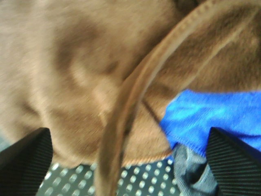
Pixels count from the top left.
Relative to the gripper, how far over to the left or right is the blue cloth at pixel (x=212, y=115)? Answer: 7.0 centimeters to the right.
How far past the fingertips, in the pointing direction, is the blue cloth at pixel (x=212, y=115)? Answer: 4.9 centimeters.
